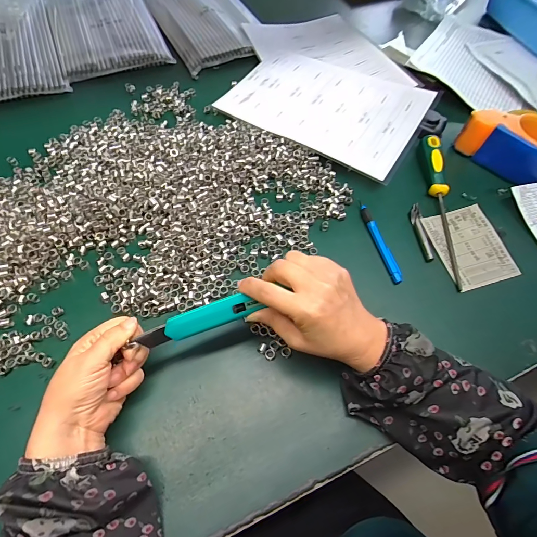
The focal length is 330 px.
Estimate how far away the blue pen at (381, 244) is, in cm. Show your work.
Edge pixels: (360, 204), (400, 283)
Physical span parallel to the image plane ≈ 11.2 cm
Span in pixels = √((400 − 360)² + (283 − 204)²) = 89 px
Depth = focal length × physical span ÷ span in pixels = 330 × 11.2 ÷ 89 = 41.5 cm
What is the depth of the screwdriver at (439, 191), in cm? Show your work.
Edge pixels: (430, 134), (458, 291)
Physical span parallel to the image plane ≈ 21.4 cm
Span in pixels = √((458 − 430)² + (291 − 134)²) = 159 px
Depth = focal length × physical span ÷ span in pixels = 330 × 21.4 ÷ 159 = 44.4 cm
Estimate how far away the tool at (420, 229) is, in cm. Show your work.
Edge pixels: (412, 206), (429, 262)
Physical span parallel to the image plane ≈ 7.7 cm
Span in pixels = √((429 − 412)² + (262 − 206)²) = 59 px
Depth = focal length × physical span ÷ span in pixels = 330 × 7.7 ÷ 59 = 43.1 cm
